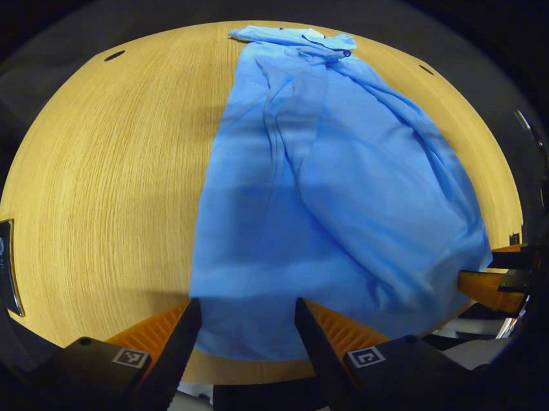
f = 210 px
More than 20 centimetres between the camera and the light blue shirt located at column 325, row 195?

No.

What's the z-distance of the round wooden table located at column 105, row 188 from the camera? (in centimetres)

14.7 centimetres.

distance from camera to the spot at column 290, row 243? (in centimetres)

15.5 centimetres.

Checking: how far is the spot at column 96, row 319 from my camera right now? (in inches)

4.2 inches.

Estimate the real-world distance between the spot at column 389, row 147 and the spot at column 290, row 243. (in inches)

6.0 inches.

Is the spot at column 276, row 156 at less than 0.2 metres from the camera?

Yes.

